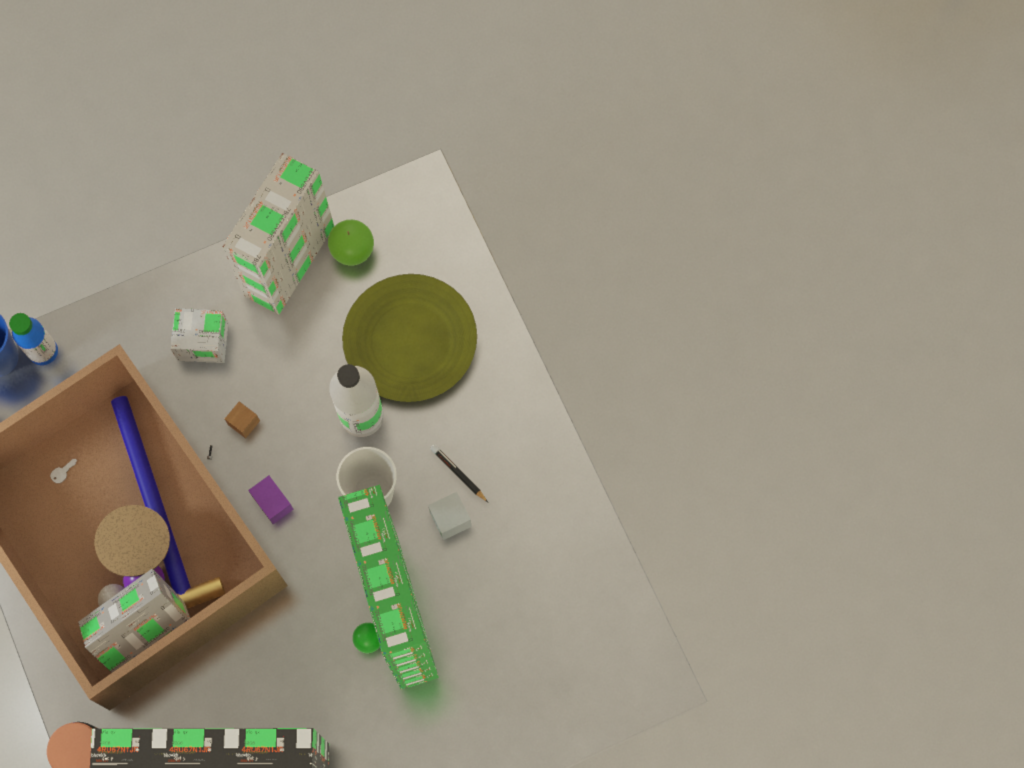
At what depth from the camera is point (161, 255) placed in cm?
354.8

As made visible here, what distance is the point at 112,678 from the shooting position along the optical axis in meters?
2.435

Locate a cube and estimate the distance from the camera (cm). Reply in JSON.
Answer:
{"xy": [242, 419], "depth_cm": 262.9}

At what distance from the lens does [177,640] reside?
2.460 metres

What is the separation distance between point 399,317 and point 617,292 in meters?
0.892

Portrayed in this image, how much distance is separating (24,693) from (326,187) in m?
1.117

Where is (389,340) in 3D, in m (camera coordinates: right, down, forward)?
(-0.181, -0.064, 2.693)

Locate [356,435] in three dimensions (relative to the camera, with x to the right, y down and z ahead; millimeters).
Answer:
(-226, 75, 2649)

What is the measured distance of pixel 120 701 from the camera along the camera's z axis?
2.537 metres

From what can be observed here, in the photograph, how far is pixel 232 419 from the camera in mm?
2630

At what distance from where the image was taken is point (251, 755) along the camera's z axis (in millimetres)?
2336

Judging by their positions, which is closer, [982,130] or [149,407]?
[149,407]

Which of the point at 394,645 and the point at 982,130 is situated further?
the point at 982,130

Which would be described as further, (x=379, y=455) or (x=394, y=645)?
(x=379, y=455)

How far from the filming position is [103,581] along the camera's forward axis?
2.593 metres

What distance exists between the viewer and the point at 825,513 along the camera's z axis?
3376 millimetres

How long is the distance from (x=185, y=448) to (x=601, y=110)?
1.416 meters

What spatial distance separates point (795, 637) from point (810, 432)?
0.389 m
